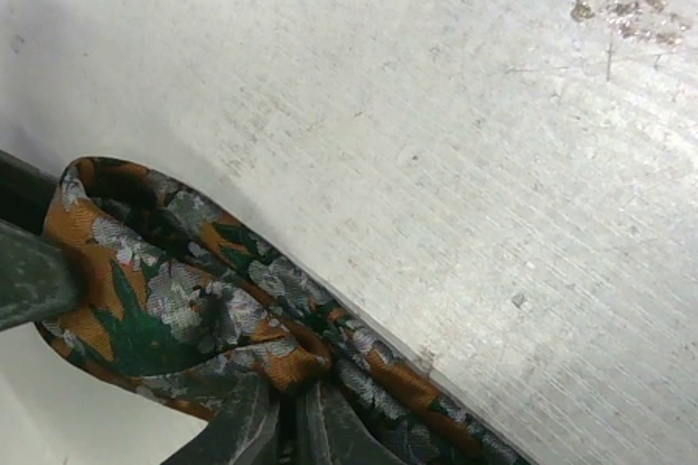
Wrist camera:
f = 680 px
From the tips of the fingers, how far is it to the fabric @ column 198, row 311?
=> 0.026 m
